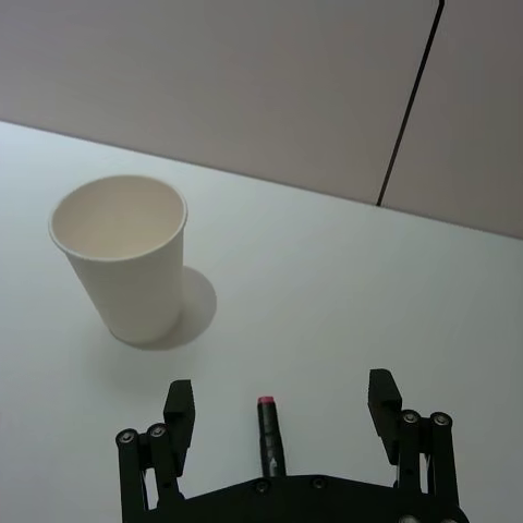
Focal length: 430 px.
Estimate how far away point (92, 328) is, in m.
0.358
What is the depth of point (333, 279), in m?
0.417
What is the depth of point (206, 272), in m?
0.409
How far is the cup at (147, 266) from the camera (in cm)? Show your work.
Actual size ≈ 12.3 cm
Opposite edges: (94, 181), (178, 315)
Apparent size = sqrt((178 - 94)^2 + (315 - 181)^2) = 158 px
Depth = focal length * actual size / apparent size = 430 * 12.3 / 158 = 33.5 cm
